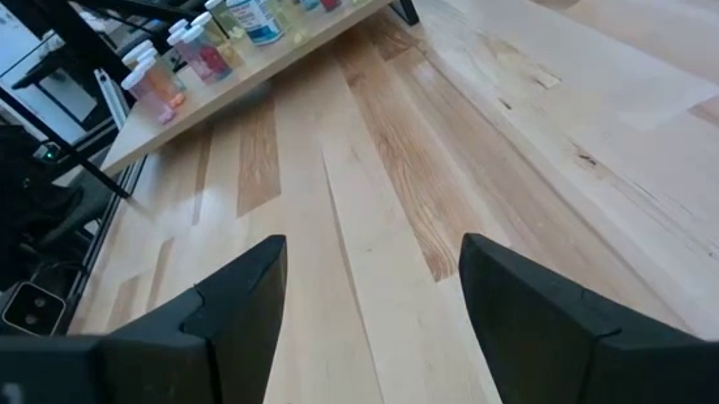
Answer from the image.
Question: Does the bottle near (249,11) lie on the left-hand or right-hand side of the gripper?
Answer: My answer: left.

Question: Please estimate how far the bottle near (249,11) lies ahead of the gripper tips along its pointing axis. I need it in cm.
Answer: Roughly 41.6 cm ahead of the tips.

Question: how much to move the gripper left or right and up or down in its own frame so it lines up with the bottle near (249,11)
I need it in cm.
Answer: It's 10.9 cm left and 6.9 cm up in the gripper's frame.

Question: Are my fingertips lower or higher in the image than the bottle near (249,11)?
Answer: In the image, the fingertips appear lower than the bottle near (249,11).

